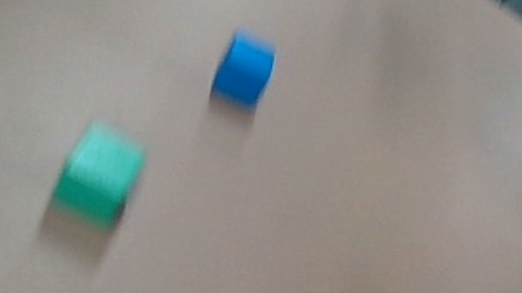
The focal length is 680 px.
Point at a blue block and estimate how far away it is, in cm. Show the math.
Position in the image: (243, 74)
Edges: (231, 100), (259, 38)
Size in pixels = sqrt((259 - 231)^2 + (100 - 38)^2) = 68 px
Actual size ≈ 7.4 cm
Distance = focal length * actual size / size in pixels = 680 * 7.4 / 68 = 74.0 cm
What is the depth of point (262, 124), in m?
0.745
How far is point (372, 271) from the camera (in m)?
0.689
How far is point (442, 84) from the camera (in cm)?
105.1
